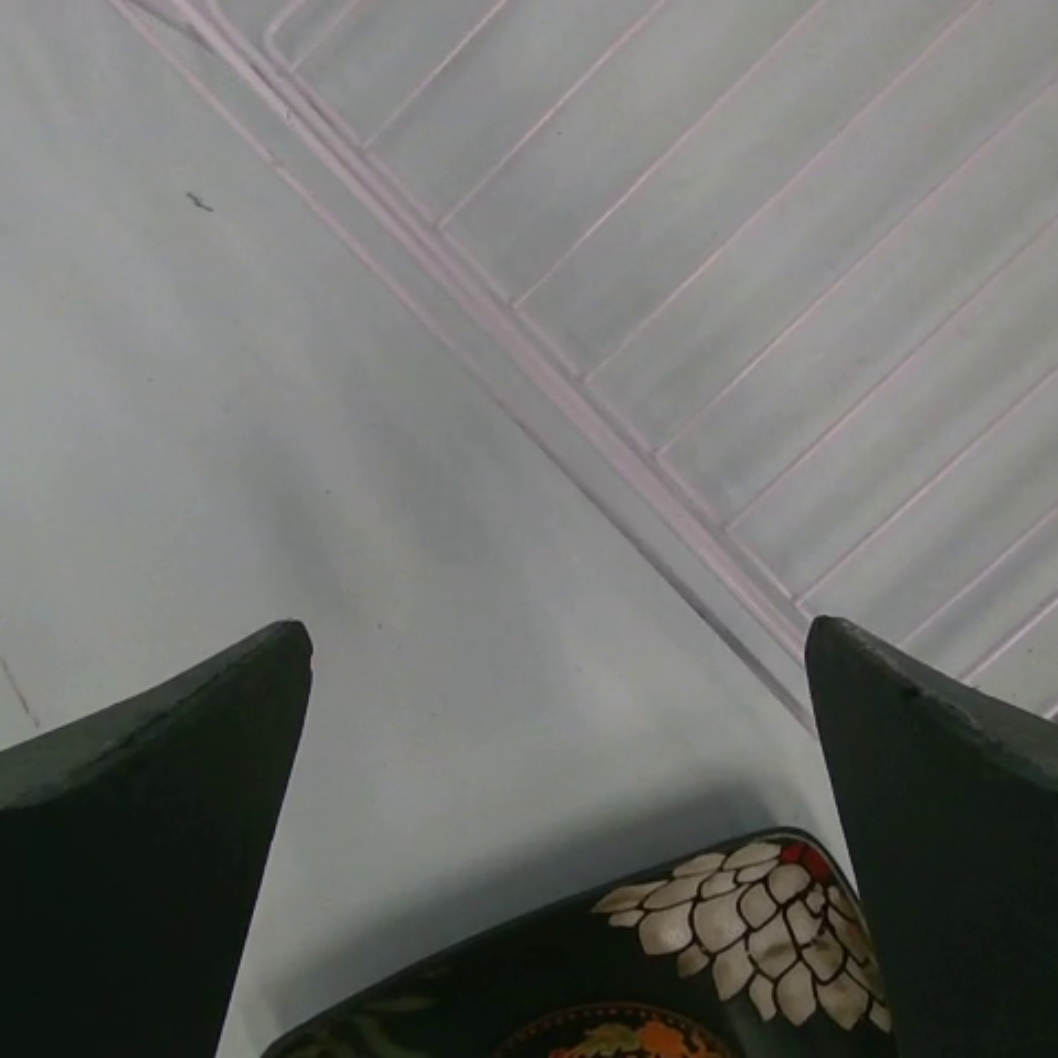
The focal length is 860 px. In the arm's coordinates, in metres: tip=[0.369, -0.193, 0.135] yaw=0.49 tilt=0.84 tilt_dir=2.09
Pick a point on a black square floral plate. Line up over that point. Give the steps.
Black square floral plate: pixel (721, 953)
Where the gripper would land: (572, 575)
Offset right in the picture ≈ 0.045 m
Offset up in the picture ≈ -0.119 m
Picture right, in the arm's axes = (cos(yaw), sin(yaw)) = (cos(0.49), sin(0.49)) = (0.882, 0.471)
Picture up, in the arm's axes = (-sin(yaw), cos(yaw)) = (-0.471, 0.882)
Move = offset right × picture right + offset up × picture up = 0.045 × (0.882, 0.471) + (-0.119) × (-0.471, 0.882) = (0.096, -0.084) m
New position = tip + move = (0.369, -0.193) + (0.096, -0.084) = (0.465, -0.277) m
Length of the move = √(0.096² + (-0.084)²) = 0.128 m
Lined up to begin with (within 0.02 m)? 0.128 ≥ 0.02, so no
